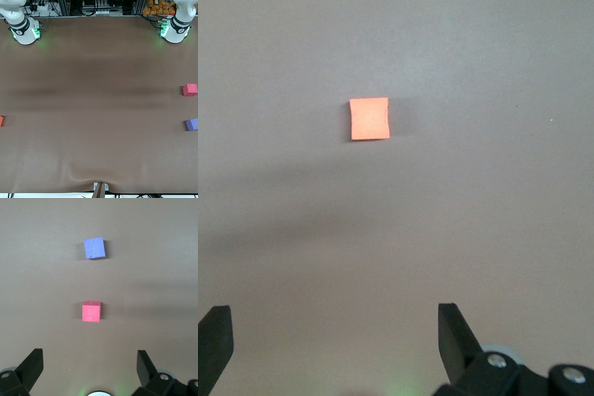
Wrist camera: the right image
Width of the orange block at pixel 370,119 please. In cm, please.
About 5.9 centimeters, judging by the image.
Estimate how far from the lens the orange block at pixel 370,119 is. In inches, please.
Depth: 21.6 inches.
